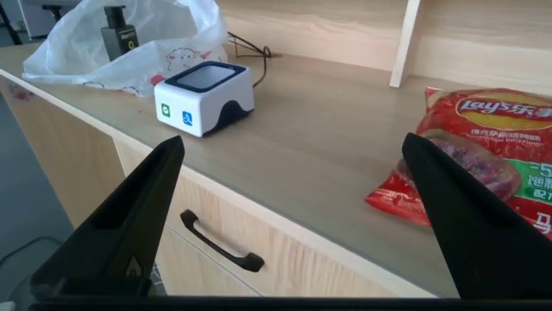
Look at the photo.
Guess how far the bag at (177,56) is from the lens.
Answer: 49.8 centimeters
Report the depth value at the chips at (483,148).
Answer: 22.7 centimeters
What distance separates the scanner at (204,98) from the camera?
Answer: 35.0 centimeters
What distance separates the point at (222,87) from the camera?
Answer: 36.8 centimeters
